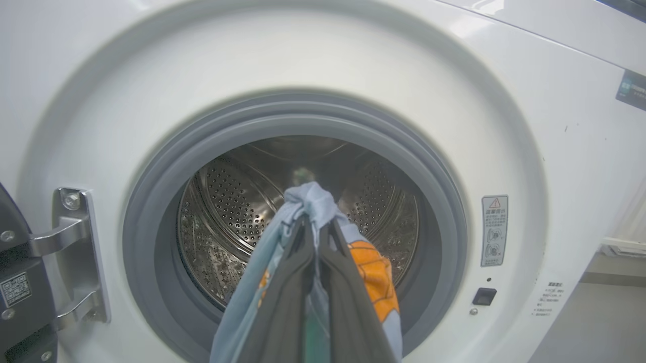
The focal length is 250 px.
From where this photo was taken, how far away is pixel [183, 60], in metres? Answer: 0.165 metres
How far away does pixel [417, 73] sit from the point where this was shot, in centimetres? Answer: 18.1 centimetres
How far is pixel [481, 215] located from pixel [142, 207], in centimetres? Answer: 29.4 centimetres
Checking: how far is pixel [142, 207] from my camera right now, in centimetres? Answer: 19.5 centimetres
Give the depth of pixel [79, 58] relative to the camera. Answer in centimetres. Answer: 14.9 centimetres
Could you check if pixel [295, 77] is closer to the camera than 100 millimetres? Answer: no
